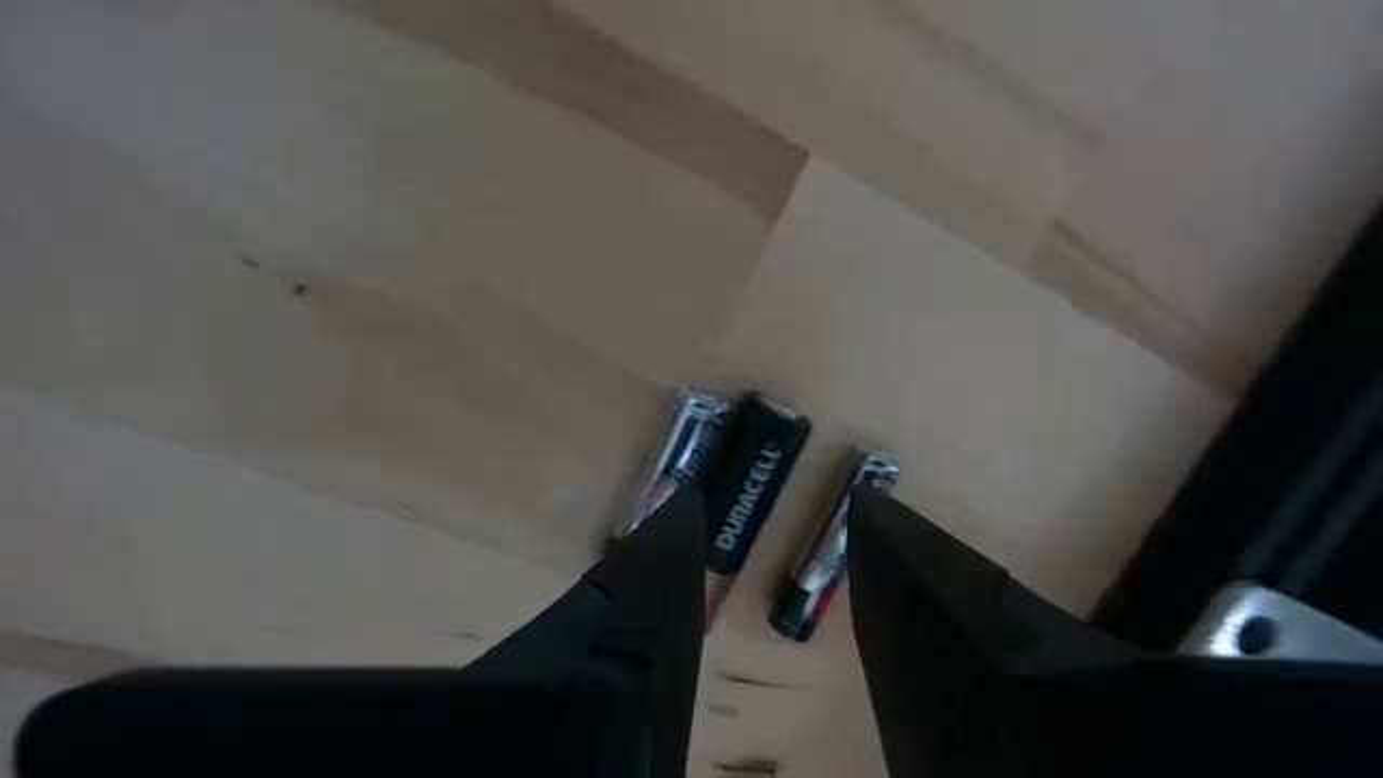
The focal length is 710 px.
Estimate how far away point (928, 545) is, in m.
0.081
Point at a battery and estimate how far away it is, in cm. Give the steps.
Location: (817, 573)
Endpoints: (783, 635), (886, 452)
Size in the image = √((886 - 783)² + (635 - 452)²) = 210 px
Actual size ≈ 4.5 cm
Distance = focal length · actual size / size in the image = 710 · 4.5 / 210 = 15.2 cm
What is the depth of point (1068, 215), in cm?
13.3
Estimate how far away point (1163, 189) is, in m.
0.135
